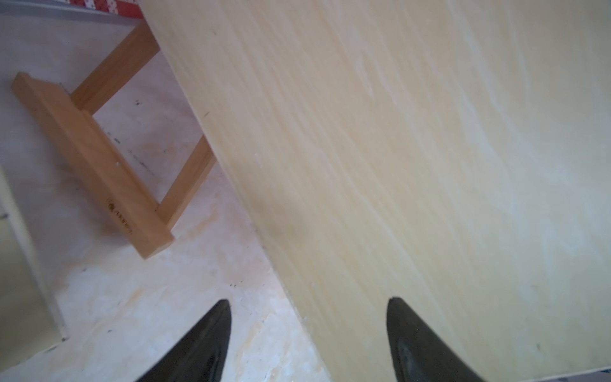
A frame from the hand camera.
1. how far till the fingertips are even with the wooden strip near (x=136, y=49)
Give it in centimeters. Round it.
17 centimeters
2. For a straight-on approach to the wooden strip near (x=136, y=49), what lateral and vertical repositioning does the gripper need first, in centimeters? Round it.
16 centimeters to the left / 11 centimeters up
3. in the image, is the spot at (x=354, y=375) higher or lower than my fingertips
lower
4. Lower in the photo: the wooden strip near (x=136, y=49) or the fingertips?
the fingertips
